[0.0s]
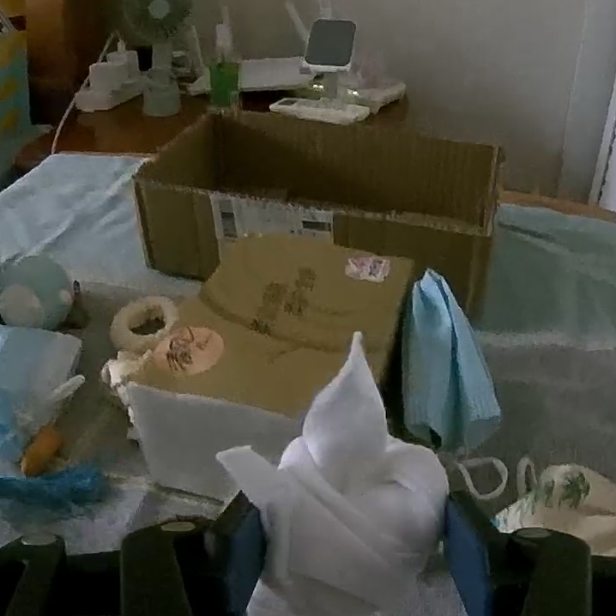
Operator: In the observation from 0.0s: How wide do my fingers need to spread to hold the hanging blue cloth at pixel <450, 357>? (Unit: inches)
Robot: 1.5
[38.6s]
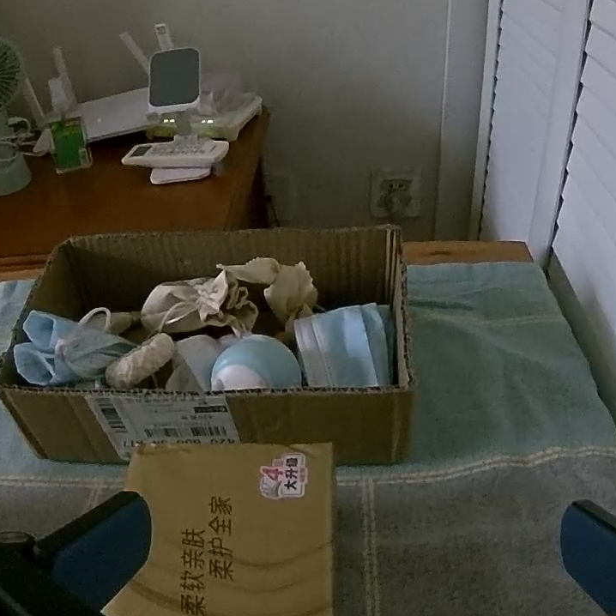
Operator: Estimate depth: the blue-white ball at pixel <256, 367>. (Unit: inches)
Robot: 12.7
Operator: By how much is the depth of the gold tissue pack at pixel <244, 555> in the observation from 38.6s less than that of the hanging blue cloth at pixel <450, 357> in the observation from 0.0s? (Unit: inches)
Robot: 1.7
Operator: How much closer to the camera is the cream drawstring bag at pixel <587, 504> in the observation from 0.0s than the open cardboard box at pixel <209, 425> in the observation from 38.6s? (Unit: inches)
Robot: 3.6
